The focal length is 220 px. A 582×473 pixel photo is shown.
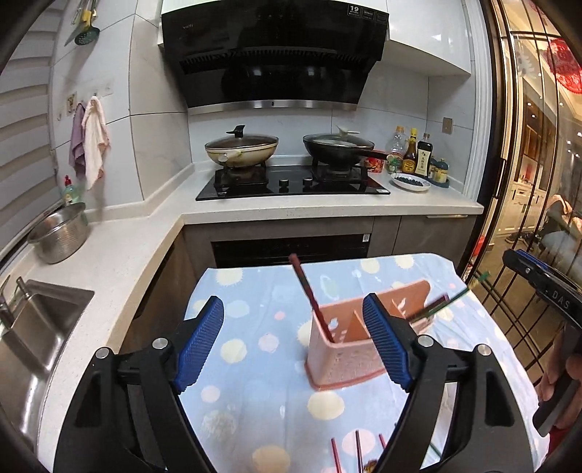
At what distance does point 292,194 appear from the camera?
81.1cm

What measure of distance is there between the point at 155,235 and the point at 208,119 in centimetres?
79.5

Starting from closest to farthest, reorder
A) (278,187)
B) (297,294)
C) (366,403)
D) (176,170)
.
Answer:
(366,403), (297,294), (278,187), (176,170)

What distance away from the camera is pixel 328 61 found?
2.541ft

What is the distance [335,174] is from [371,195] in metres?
0.218

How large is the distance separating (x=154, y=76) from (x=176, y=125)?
320 mm

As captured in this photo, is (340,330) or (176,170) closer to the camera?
(340,330)

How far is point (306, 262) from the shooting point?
2.800ft

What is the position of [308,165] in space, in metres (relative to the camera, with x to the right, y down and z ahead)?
(0.093, -0.395, 1.193)

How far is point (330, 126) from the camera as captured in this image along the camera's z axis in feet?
3.734

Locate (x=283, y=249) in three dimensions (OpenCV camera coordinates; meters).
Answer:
(-0.028, 0.045, 0.811)

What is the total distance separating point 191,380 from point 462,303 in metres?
0.589

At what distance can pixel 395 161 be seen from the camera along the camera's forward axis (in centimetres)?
111.8

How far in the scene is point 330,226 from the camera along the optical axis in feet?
2.551

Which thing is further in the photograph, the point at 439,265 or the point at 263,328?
the point at 439,265

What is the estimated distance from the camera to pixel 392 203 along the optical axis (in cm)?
76.5

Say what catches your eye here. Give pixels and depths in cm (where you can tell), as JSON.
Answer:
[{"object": "steel bowl", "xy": [58, 233]}, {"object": "glass door", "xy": [527, 182]}, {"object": "blue dotted tablecloth", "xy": [255, 317], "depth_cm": 41.1}, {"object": "sink", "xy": [33, 328]}, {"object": "pink utensil holder", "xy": [349, 346], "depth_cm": 21.3}, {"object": "dark red chopstick", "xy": [309, 295], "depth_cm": 23.8}]

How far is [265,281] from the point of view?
49.0 centimetres
